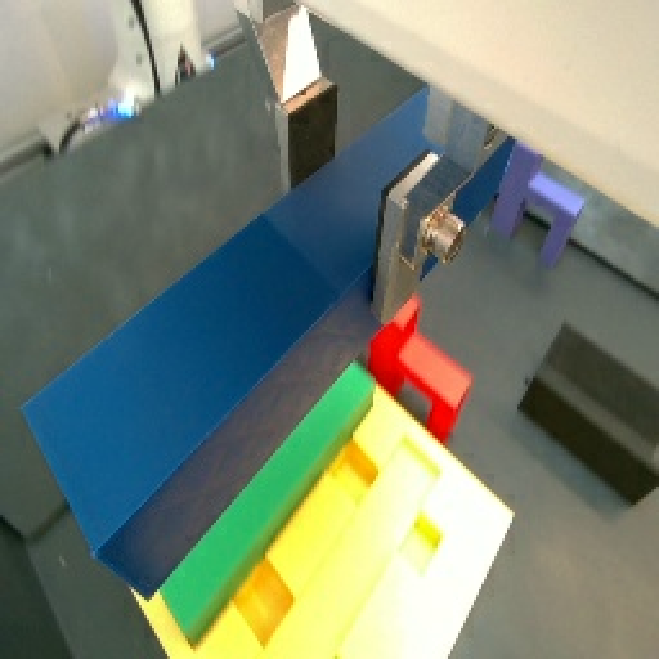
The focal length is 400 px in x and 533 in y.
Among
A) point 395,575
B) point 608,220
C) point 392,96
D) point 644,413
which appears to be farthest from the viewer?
point 392,96

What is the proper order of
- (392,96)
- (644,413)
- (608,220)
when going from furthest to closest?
(392,96) → (608,220) → (644,413)

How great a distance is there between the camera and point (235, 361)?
4.12 inches

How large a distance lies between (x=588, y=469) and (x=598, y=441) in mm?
35

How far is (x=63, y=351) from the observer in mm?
369

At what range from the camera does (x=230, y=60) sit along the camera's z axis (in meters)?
0.461

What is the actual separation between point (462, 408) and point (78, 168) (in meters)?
0.419

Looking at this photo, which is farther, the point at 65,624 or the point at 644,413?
the point at 644,413

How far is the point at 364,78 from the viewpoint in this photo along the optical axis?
1.866 ft

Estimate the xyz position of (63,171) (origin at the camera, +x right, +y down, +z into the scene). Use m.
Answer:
(-0.236, -0.111, 0.365)

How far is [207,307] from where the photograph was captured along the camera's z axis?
0.370ft

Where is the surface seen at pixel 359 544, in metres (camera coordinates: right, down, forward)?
(0.029, 0.125, 0.316)

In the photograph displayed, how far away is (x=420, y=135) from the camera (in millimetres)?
159

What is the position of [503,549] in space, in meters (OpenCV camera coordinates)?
(0.163, 0.147, 0.360)

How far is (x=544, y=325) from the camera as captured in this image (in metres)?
0.483

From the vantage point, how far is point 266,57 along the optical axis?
0.116 metres

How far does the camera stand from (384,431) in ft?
1.164

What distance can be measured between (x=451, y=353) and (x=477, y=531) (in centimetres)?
18.0

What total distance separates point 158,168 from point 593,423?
464 millimetres

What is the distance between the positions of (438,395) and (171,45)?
47.0cm

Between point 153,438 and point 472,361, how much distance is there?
0.419 meters

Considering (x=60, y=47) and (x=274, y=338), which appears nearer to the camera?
(x=274, y=338)

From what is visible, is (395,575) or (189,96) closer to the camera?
(395,575)
